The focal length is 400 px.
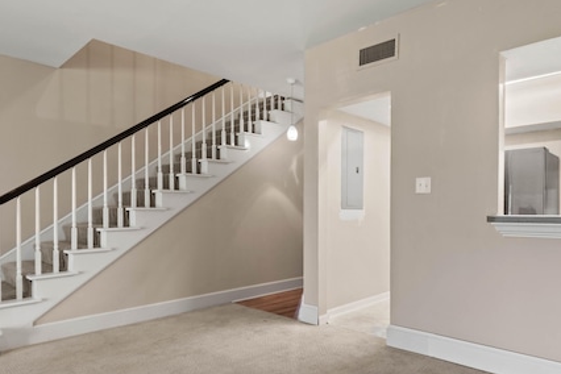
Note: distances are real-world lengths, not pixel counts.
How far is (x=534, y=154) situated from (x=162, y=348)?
3336 mm

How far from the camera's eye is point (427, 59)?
2940 millimetres

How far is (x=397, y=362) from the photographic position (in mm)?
2686

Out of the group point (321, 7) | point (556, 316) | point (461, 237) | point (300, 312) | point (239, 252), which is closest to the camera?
point (556, 316)

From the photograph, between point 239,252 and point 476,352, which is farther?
point 239,252

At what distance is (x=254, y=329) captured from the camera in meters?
3.63

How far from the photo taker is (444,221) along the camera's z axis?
2759 mm

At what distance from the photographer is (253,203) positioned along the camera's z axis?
512 cm

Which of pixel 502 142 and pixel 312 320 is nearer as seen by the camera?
pixel 502 142

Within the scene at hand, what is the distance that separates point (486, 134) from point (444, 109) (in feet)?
1.24

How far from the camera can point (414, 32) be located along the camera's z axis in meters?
3.04

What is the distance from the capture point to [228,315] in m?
4.18

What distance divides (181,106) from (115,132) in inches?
37.8

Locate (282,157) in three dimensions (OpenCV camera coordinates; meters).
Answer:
(0.05, -0.39, 5.44)

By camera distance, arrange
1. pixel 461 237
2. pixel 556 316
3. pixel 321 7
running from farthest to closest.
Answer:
pixel 321 7 → pixel 461 237 → pixel 556 316

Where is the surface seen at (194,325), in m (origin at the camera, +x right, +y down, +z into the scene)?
(-0.81, 1.34, 3.83)

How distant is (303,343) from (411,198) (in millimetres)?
1488

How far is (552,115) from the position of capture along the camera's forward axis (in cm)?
300

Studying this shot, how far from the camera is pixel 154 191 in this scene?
14.5ft

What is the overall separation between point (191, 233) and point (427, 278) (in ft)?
8.86

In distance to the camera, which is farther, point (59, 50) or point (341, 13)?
point (59, 50)

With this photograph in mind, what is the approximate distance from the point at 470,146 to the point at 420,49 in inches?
34.6

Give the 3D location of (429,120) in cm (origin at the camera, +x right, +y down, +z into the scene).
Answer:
(113, -50, 289)
